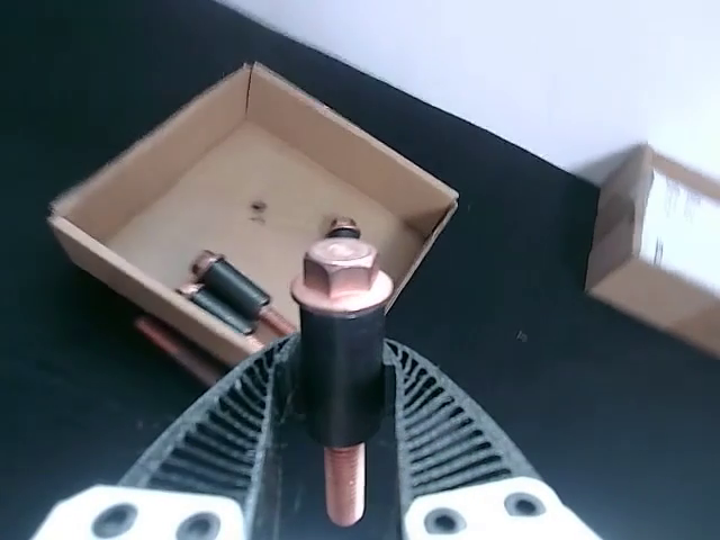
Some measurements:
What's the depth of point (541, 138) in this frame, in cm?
41
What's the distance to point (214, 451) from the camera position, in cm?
9
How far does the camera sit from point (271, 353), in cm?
12
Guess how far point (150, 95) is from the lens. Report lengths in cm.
36
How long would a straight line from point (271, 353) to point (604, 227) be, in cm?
32
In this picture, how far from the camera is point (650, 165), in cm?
37
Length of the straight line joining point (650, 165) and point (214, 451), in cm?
39
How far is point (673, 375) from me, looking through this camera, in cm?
34
